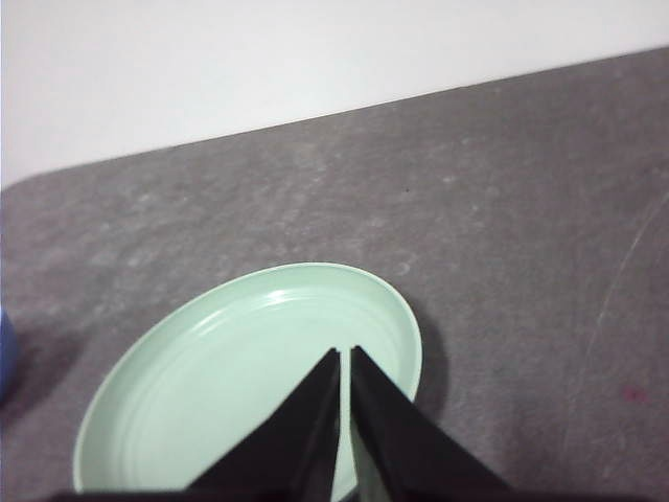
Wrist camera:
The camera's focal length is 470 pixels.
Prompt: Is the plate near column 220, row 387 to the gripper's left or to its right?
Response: I'd say left.

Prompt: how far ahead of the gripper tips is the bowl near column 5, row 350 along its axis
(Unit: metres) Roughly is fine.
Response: About 0.19 m along the axis.

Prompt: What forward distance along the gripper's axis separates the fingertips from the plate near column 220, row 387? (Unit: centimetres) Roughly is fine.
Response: 15 cm.

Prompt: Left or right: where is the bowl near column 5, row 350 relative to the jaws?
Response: For the bowl near column 5, row 350, it's left.

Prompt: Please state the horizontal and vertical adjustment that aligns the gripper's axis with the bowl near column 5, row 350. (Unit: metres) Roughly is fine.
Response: In gripper coordinates, pointing the fingers straight at the bowl near column 5, row 350 calls for a shift of 0.25 m to the left and 0.12 m down.

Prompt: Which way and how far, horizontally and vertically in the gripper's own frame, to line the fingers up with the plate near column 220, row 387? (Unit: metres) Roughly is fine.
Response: Move the gripper 0.08 m to the left and 0.12 m down.

